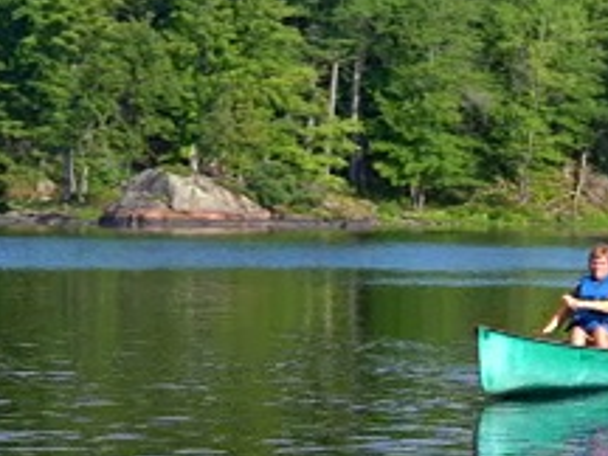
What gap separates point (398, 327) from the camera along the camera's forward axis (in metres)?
57.1

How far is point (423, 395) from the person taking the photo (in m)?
41.5

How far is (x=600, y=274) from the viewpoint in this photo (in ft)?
137

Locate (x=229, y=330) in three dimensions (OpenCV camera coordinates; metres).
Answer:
(-1.76, 2.44, 55.71)

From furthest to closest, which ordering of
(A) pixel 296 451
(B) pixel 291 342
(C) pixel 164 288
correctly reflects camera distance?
(C) pixel 164 288, (B) pixel 291 342, (A) pixel 296 451

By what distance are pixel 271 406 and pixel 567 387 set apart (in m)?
5.41

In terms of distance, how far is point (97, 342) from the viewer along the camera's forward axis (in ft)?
172

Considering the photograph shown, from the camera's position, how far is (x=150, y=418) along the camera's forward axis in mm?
37662

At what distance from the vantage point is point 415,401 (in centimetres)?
4050

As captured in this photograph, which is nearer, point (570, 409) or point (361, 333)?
point (570, 409)

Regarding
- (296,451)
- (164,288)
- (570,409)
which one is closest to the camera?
(296,451)

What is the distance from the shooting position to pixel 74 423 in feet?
121

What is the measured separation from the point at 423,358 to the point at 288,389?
23.5 feet

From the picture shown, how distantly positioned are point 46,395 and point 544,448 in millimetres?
10279

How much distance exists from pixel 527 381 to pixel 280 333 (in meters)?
15.5

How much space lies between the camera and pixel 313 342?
173ft

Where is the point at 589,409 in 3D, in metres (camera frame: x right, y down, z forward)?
(4.89, 3.11, 39.74)

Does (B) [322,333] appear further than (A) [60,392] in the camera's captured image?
Yes

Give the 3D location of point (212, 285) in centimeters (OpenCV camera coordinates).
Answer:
(-290, 183, 7460)

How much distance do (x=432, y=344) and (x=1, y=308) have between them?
15.6m

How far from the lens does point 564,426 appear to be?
3744 cm

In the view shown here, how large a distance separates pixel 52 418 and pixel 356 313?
24.9 meters
